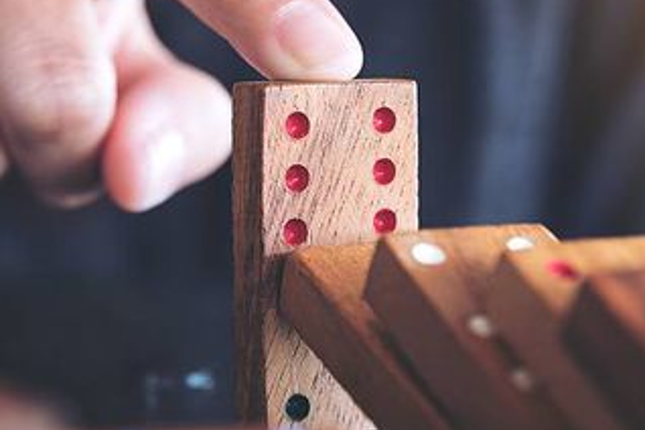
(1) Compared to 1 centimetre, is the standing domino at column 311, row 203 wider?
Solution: yes
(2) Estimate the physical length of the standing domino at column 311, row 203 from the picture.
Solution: approx. 5.3 centimetres
